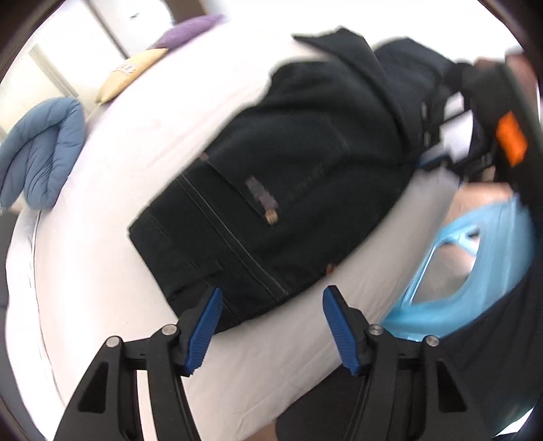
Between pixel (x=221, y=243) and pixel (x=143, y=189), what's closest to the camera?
I'd say pixel (x=221, y=243).

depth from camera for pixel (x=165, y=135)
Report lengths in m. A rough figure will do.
Pixel (x=165, y=135) sits about 0.34 meters away.

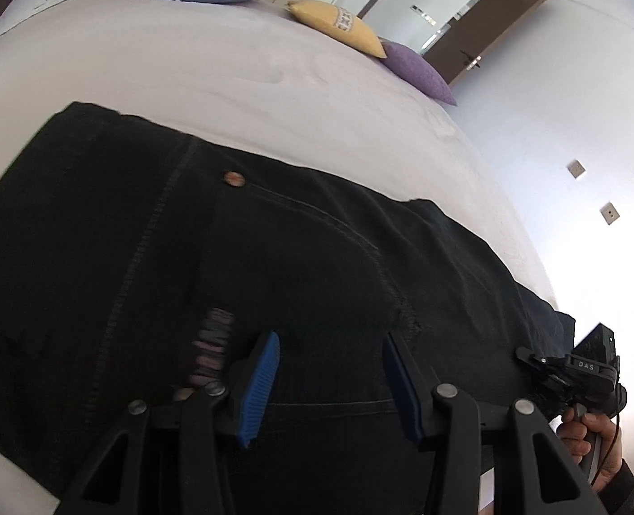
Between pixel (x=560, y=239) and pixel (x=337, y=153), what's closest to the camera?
I'd say pixel (x=337, y=153).

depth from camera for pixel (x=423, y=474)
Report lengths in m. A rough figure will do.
Pixel (x=423, y=474) sits about 0.11 meters away.

